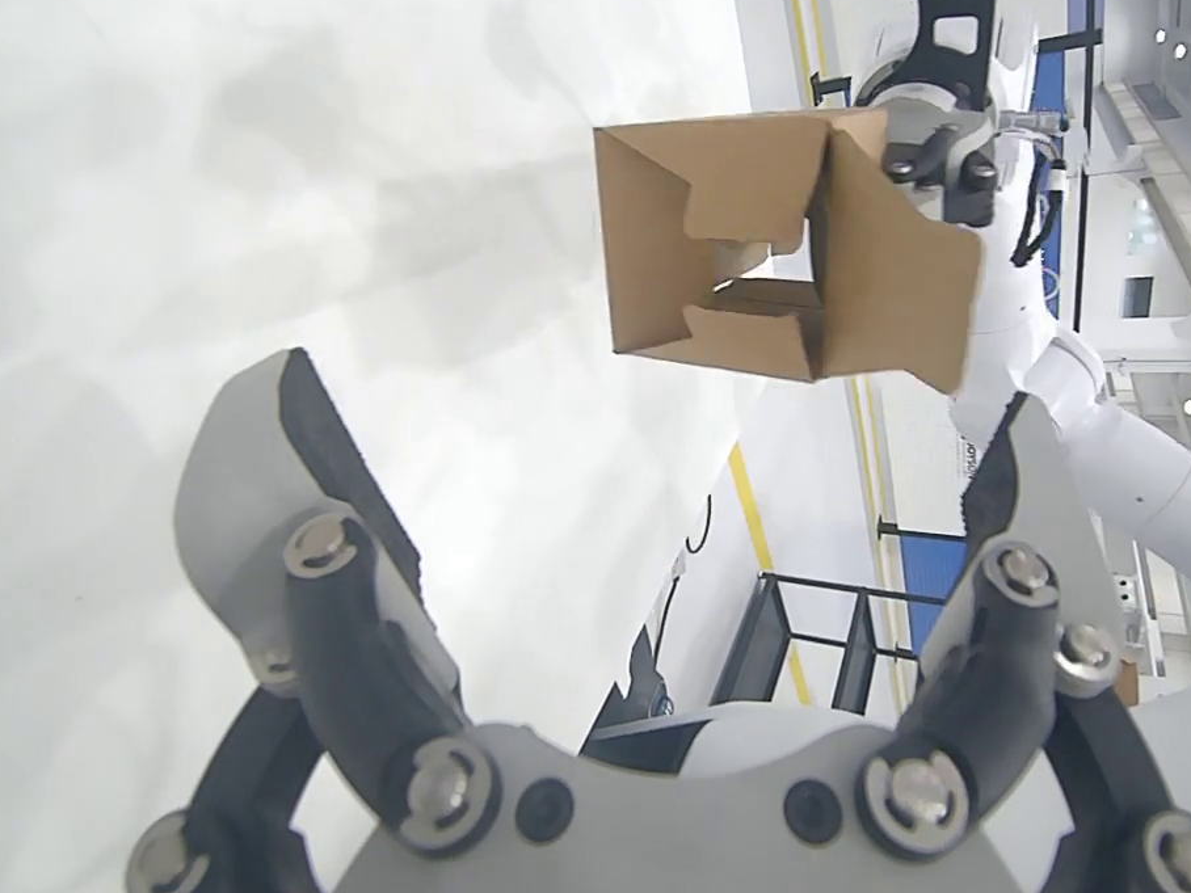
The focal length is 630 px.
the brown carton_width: 7.9 centimetres
